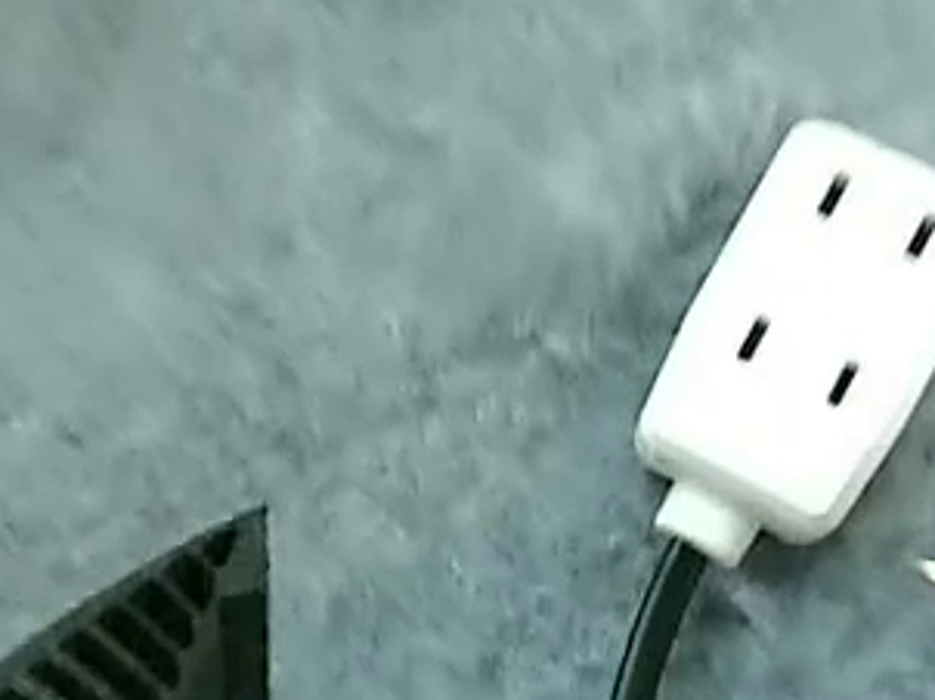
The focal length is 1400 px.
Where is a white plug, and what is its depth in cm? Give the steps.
Location: (831, 308)
Opposite edges: (698, 547), (911, 158)
Apparent span = √((911 − 698)² + (547 − 158)²) = 443 px
True span ≈ 5.6 cm
Depth = focal length × true span ÷ apparent span = 1400 × 5.6 ÷ 443 = 17.7 cm
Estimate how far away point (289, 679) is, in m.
0.194
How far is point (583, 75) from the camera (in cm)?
21.1
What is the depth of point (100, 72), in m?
0.229
